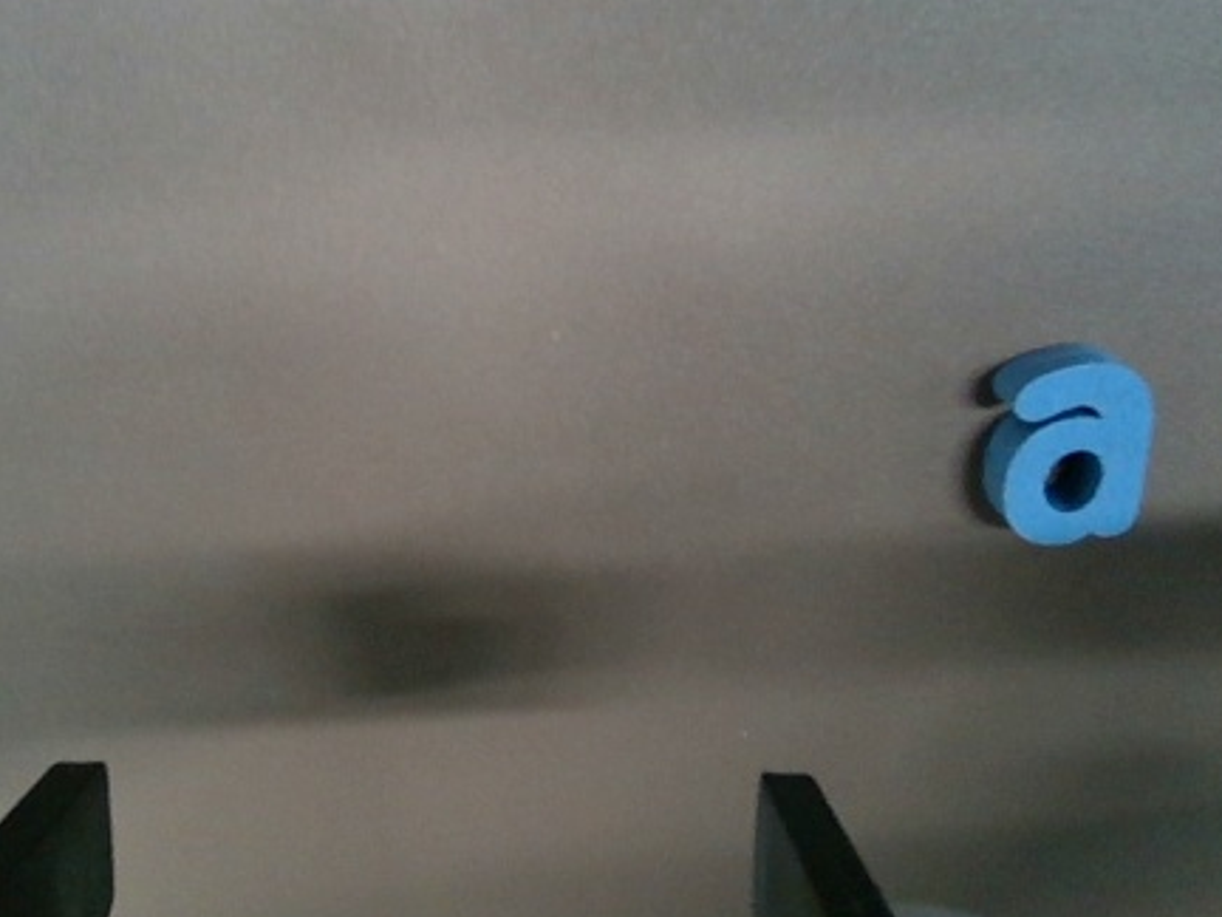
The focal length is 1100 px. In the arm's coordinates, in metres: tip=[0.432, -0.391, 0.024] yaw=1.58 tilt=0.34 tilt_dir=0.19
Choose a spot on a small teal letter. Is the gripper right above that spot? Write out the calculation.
Small teal letter: pixel (1070, 442)
Spot straight below the gripper: (432, 681)
Offset right in the image ≈ 0.104 m
Offset up in the image ≈ 0.046 m
Image right, in the arm's axes = (cos(yaw), sin(yaw)) = (cos(1.58), sin(1.58)) = (-0.009, 1.000)
Image up, in the arm's axes = (-sin(yaw), cos(yaw)) = (-1.000, -0.009)
Move = offset right × image right + offset up × image up = 0.104 × (-0.009, 1.000) + 0.046 × (-1.000, -0.009) = (-0.047, 0.104) m
New position = tip + move = (0.432, -0.391) + (-0.047, 0.104) = (0.385, -0.287) m
Distance to move = √((-0.047)² + 0.104²) = 0.114 m
Lined up (within 0.02 m)? 0.114 ≥ 0.02, so no
